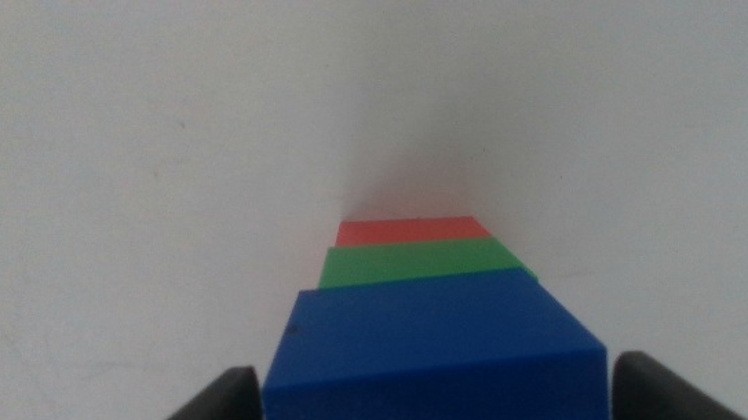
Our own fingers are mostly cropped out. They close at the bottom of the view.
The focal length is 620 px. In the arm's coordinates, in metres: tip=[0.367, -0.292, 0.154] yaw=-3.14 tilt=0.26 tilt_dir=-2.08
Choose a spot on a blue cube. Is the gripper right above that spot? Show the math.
Blue cube: at (435, 383)
Where the gripper would land: (451, 400)
Gap right in the picture ≈ -0.005 m
Gap up in the picture ≈ 0.010 m
Picture right, in the arm's axes = (cos(yaw), sin(yaw)) = (cos(-3.14), sin(-3.14)) = (-1.000, -0.002)
Picture up, in the arm's axes = (-sin(yaw), cos(yaw)) = (0.002, -1.000)
Move = gap right * picture right + gap up * picture up = -0.005 * (-1.000, -0.002) + 0.010 * (0.002, -1.000) = (0.005, -0.010) m
New position = tip + move = (0.367, -0.292) + (0.005, -0.010) = (0.372, -0.302) m
Distance to move = sqrt(0.005^2 + (-0.010)^2) = 0.011 m
Lined up (within 0.02 m)? 0.011 < 0.02, so yes
